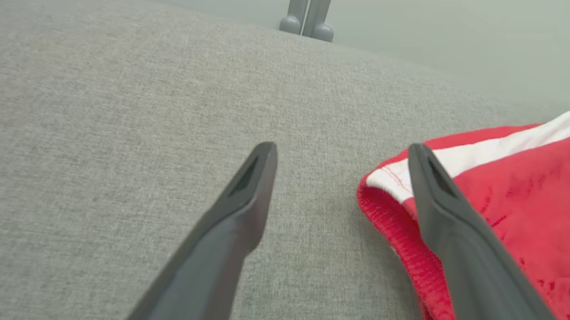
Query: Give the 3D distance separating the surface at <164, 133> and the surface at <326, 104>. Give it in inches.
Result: 4.4 inches
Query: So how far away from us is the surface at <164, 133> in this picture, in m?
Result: 0.197 meters
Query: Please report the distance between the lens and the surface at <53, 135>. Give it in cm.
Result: 18.4 centimeters
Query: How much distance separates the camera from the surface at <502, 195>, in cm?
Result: 19.4 centimeters
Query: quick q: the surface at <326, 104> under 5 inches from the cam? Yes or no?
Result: no
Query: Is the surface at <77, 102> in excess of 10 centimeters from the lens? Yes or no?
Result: yes
